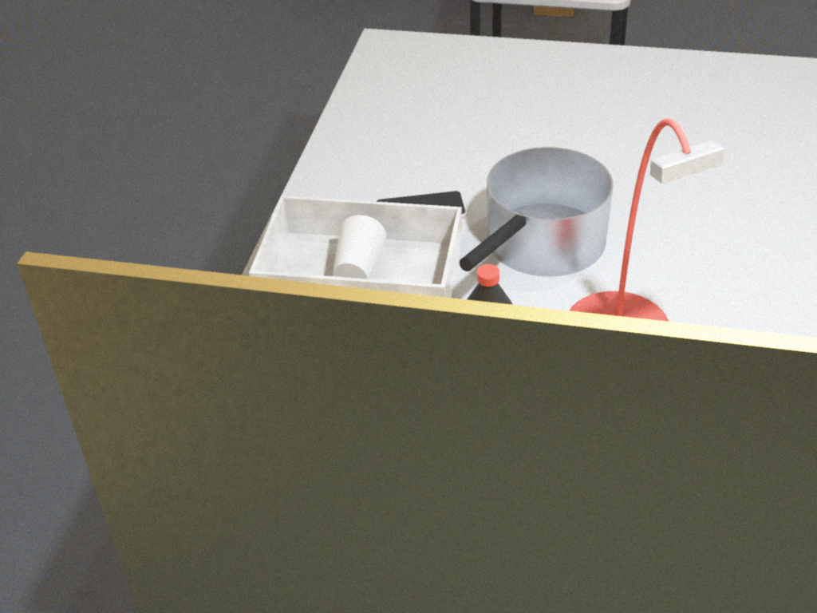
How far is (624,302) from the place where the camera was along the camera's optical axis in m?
1.74

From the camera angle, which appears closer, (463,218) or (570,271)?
(570,271)

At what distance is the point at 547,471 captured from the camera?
4.023 ft

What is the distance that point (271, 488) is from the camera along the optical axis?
135.0 cm

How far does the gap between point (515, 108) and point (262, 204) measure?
3.703 feet

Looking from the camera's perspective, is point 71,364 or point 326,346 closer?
point 326,346

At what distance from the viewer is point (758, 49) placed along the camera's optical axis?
12.013 feet

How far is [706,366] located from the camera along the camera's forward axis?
108.0cm

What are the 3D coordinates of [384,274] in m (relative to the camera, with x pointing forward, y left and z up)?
(1.833, 0.038, 0.052)

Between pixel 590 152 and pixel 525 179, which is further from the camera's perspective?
pixel 590 152

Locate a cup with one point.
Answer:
(358,247)

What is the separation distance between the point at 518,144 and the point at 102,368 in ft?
3.47

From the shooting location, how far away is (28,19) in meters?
4.03

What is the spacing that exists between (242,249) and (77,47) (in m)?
1.32

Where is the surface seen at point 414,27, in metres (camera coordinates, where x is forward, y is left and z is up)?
(3.868, -0.020, 0.945)

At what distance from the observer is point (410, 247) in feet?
6.18

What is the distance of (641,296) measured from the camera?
1745 mm

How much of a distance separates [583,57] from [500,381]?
133.9cm
